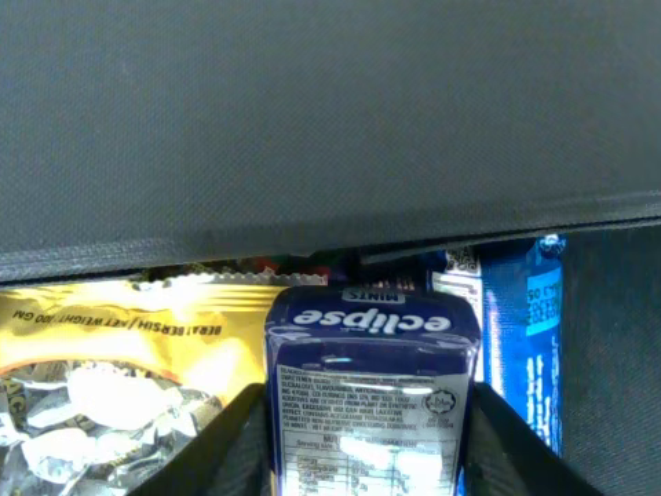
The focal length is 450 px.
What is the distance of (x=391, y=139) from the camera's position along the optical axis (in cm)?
8.8

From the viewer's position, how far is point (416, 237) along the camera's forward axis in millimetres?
83

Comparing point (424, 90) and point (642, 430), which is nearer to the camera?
point (424, 90)

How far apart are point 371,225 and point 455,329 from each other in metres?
0.025

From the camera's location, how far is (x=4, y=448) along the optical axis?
0.422 ft

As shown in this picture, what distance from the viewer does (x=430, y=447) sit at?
8.3cm

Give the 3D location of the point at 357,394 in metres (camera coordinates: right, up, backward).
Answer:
(0.005, -0.027, -0.081)

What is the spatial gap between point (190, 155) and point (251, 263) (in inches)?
1.57

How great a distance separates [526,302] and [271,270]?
0.234 feet

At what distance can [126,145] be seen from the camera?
8.9cm

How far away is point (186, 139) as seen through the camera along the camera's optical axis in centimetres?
8.9

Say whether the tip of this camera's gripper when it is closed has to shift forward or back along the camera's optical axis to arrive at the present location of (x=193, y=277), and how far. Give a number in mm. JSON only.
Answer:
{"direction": "forward", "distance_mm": 26}

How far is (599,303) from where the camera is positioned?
0.123 metres

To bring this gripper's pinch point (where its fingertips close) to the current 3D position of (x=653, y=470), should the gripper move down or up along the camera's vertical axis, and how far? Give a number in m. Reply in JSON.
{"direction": "down", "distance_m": 0.024}

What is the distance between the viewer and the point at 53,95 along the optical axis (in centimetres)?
9.2

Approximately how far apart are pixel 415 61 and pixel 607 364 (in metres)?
0.100

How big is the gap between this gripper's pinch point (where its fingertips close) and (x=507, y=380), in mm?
55

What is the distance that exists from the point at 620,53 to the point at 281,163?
0.078 meters

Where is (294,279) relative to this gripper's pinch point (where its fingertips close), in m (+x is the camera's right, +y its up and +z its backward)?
(-0.015, 0.026, -0.022)

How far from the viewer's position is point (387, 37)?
3.77 inches

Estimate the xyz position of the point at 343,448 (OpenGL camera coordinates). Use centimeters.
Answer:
(0.3, -3.8, -8.4)

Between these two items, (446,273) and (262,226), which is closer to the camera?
(262,226)

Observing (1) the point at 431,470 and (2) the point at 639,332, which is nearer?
(1) the point at 431,470

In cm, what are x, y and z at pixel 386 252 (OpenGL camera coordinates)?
(1.1, -0.1, -8.7)
